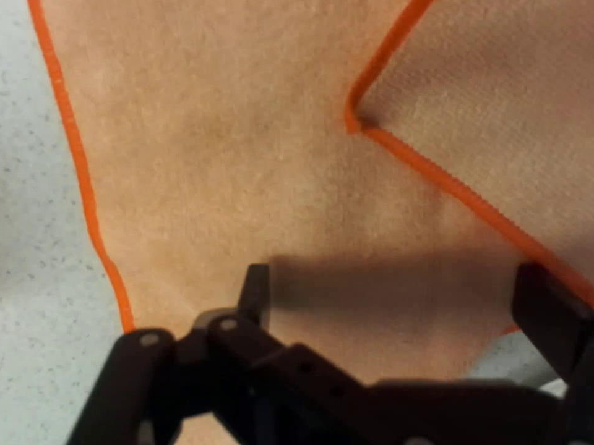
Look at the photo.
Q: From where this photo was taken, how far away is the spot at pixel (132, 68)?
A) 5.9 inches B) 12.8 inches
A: A
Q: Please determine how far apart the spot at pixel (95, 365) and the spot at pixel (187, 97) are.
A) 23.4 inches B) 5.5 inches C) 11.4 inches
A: B
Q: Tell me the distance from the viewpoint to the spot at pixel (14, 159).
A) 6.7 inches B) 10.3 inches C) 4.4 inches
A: A
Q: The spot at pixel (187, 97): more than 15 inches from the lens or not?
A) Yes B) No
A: B
